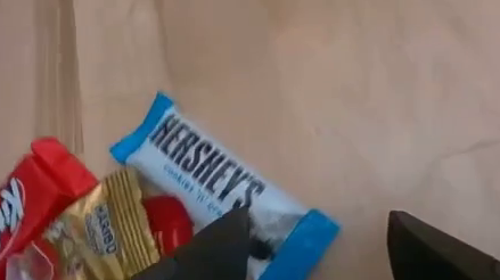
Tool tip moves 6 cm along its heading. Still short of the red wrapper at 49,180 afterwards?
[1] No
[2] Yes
1
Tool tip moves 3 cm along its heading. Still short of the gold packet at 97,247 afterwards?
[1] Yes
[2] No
2
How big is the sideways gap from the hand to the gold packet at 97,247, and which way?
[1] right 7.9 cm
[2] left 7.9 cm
2
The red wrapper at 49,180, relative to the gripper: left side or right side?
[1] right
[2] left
2
